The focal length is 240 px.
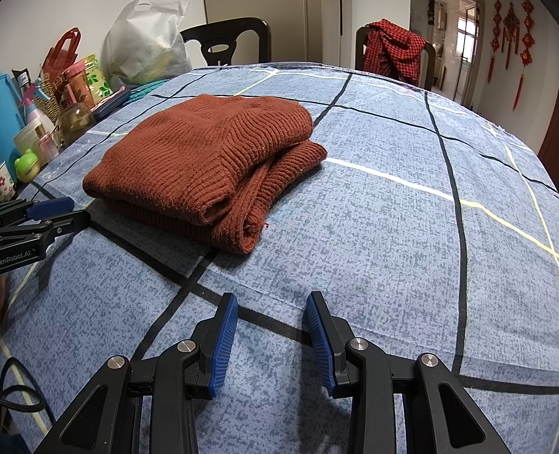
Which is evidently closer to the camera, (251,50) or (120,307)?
(120,307)

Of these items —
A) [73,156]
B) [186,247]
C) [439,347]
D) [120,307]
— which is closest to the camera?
[439,347]

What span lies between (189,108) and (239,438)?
296 mm

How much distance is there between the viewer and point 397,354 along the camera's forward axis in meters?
0.10

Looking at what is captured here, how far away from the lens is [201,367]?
6.8 centimetres

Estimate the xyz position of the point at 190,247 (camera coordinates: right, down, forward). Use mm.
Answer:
(-58, 13, 150)

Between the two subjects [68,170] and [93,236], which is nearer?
[93,236]

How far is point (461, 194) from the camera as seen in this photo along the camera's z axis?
0.18 m

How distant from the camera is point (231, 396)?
3.52 inches

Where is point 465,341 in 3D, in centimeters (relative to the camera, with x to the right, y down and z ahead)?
(11.0, 6.4, 9.7)

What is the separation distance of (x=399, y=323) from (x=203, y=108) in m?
0.28

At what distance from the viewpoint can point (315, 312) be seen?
0.10 metres

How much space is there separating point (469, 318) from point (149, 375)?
169 mm

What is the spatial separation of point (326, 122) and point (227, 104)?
0.12 m

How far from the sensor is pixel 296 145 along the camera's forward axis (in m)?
0.18

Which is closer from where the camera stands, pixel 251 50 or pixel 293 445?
pixel 293 445

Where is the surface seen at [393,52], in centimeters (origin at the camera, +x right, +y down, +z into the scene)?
(51.1, -78.2, 77.4)

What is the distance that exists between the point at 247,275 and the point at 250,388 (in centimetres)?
6.4

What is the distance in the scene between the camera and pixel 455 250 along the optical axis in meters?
0.14

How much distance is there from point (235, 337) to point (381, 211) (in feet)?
0.43

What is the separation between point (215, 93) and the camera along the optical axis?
1.279 feet

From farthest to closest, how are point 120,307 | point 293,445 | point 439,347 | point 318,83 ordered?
point 318,83, point 120,307, point 439,347, point 293,445

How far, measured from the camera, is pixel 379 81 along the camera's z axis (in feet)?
1.30
